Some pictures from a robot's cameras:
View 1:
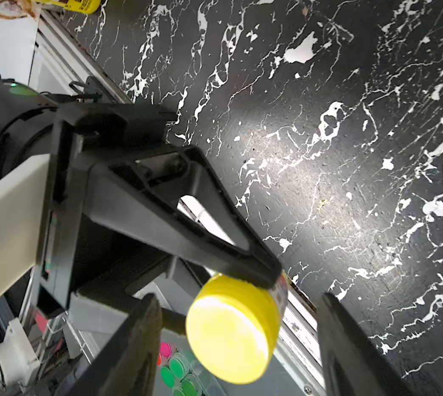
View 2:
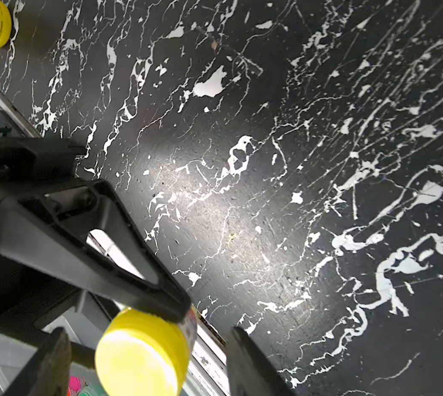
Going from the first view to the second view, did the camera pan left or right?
right
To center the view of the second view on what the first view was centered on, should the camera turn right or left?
left
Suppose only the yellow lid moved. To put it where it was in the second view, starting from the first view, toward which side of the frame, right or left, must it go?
left
